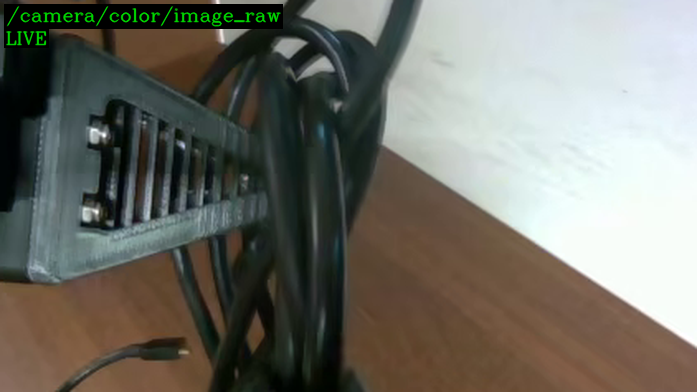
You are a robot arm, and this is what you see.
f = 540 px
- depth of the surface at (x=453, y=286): 623 mm
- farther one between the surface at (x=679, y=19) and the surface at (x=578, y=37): The surface at (x=578, y=37)
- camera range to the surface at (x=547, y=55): 556 mm
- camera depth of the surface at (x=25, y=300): 584 mm
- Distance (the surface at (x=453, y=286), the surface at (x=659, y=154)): 247 mm
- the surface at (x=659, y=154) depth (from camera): 516 mm
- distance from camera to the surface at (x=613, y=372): 549 mm
